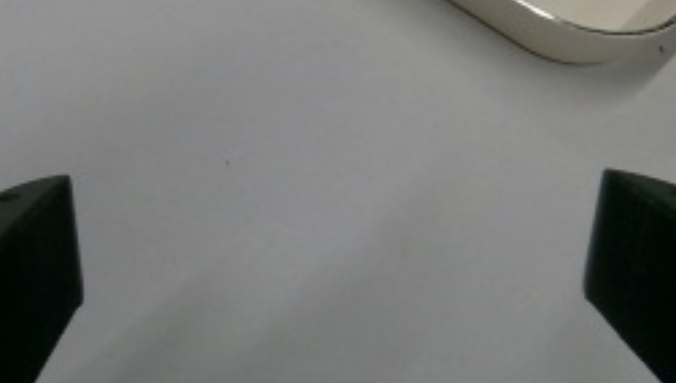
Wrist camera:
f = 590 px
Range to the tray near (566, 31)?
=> 16.8 cm.
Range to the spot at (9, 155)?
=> 14.0 cm.
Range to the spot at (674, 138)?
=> 17.5 cm.
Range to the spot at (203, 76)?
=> 16.3 cm.
